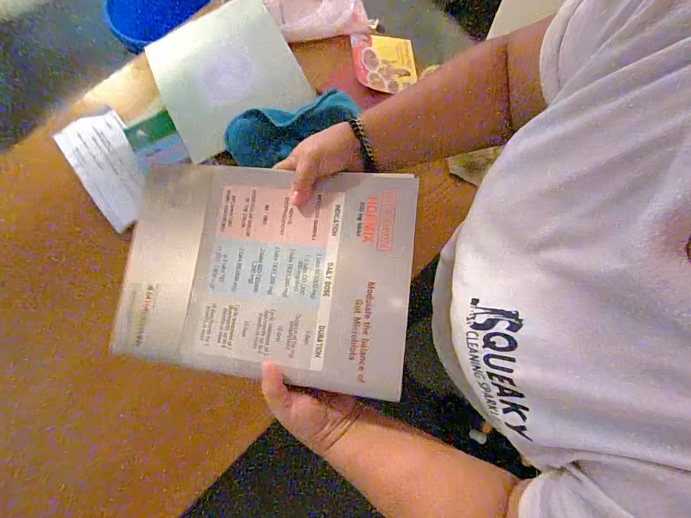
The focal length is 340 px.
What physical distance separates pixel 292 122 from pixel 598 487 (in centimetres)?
48.1

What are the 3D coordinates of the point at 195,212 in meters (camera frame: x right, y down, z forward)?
(-0.161, -0.049, 0.365)

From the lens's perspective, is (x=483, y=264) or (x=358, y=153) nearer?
(x=483, y=264)

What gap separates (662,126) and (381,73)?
432 millimetres

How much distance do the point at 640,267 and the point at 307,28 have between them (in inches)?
23.41

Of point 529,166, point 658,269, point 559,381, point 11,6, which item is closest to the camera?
point 658,269

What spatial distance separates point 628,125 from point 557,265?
8.8cm

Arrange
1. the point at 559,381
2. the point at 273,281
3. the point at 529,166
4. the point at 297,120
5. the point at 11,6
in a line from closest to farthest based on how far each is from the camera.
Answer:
the point at 559,381 < the point at 529,166 < the point at 273,281 < the point at 297,120 < the point at 11,6

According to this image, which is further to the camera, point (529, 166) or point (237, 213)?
point (237, 213)

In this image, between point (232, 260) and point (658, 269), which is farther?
point (232, 260)

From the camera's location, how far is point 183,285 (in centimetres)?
35.5

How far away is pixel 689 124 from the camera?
168 millimetres

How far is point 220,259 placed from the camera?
353 mm

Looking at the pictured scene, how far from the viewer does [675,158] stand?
0.171 m

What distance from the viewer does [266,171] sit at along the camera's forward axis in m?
0.365

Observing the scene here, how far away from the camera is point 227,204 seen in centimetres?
35.8

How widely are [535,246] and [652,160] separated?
8.0cm

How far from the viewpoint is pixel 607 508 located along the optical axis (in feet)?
0.536

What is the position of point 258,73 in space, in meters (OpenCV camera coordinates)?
(-0.135, -0.289, 0.531)

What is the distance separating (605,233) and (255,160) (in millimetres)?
422

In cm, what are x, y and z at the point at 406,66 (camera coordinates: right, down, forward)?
(10.0, -31.3, 55.6)

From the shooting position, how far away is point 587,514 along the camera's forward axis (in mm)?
173

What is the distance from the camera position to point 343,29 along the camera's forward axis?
1.887 feet
